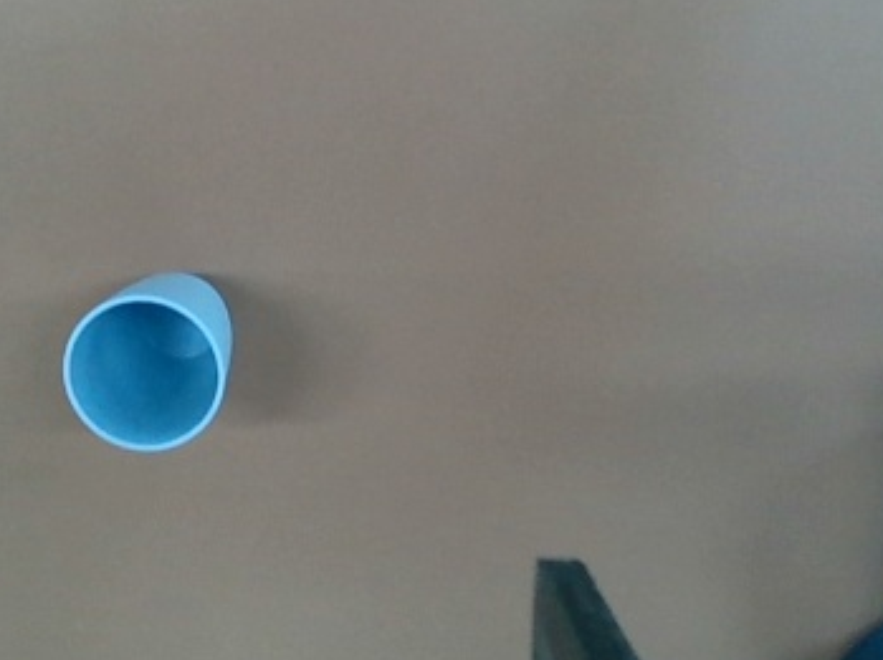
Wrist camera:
**Tell me the along-axis distance from the gripper's tips to the light-blue cup @ column 148, row 355.
(a) 19.9 cm (b) 143.0 cm (c) 74.2 cm (d) 38.5 cm**
d

**Operator question: is the light-blue cup @ column 148, row 355 to the gripper's left in this view?
(a) Yes (b) No**
a

